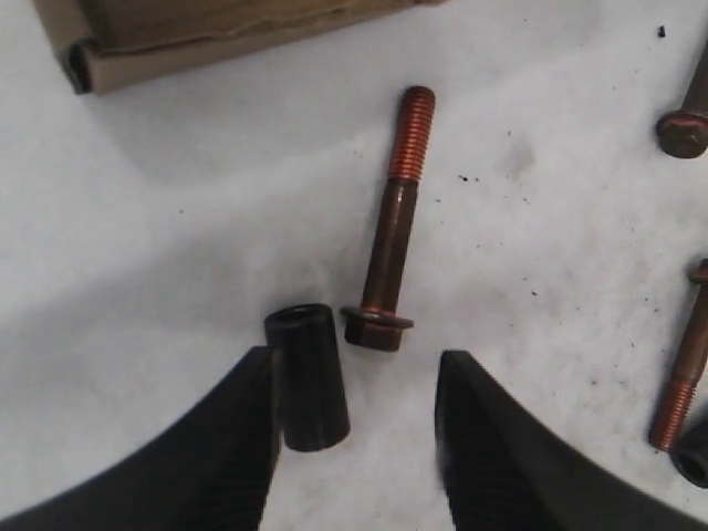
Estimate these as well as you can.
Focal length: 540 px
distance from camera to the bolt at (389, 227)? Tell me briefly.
It's 148 millimetres away.

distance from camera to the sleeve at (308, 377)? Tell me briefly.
It's 134 millimetres away.

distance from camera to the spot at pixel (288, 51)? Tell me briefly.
It's 141 millimetres away.

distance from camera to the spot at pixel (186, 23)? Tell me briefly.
It's 129 millimetres away.

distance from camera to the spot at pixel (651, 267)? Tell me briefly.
It's 196 millimetres away.

